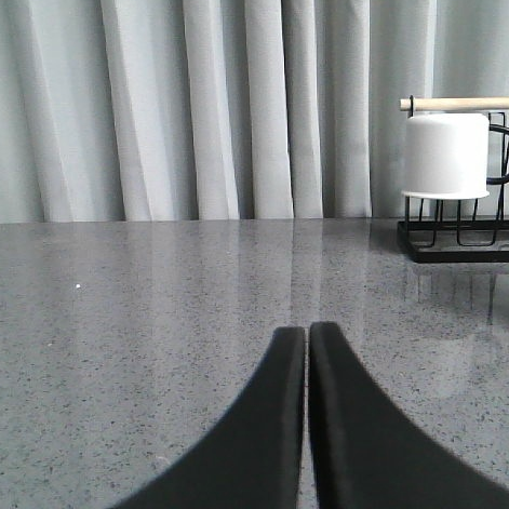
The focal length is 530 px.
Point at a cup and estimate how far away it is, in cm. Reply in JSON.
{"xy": [445, 151], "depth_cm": 55.0}
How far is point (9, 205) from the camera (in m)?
0.793
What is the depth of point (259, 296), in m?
0.514
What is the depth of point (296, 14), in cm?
71.3
